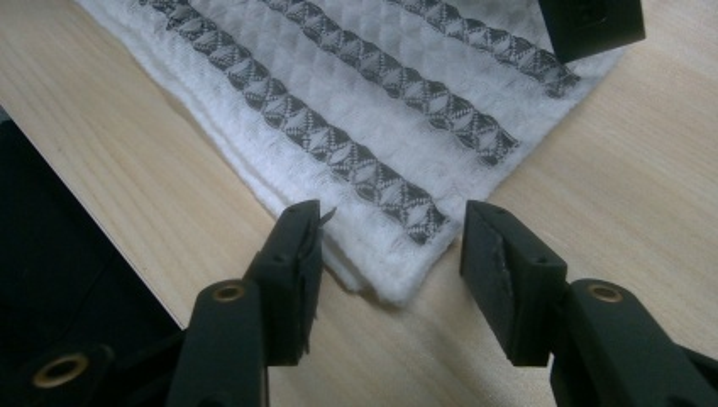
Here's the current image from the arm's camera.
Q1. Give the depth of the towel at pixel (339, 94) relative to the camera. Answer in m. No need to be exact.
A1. Approx. 0.13 m

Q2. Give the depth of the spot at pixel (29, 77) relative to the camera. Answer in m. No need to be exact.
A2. Approx. 0.14 m

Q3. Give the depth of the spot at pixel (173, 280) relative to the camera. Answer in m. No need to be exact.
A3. Approx. 0.11 m

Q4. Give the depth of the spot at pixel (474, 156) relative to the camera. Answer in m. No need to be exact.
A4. Approx. 0.11 m

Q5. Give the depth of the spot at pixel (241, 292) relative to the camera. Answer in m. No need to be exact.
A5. Approx. 0.06 m

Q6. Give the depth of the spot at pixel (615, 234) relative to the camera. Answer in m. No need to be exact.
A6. Approx. 0.11 m

